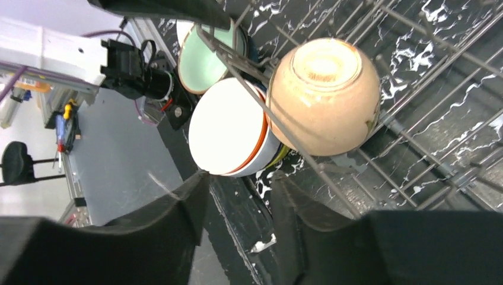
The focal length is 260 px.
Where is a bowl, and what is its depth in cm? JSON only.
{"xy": [324, 90], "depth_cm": 21.0}
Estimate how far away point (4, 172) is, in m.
1.751
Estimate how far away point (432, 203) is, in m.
0.274
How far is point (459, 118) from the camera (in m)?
0.268
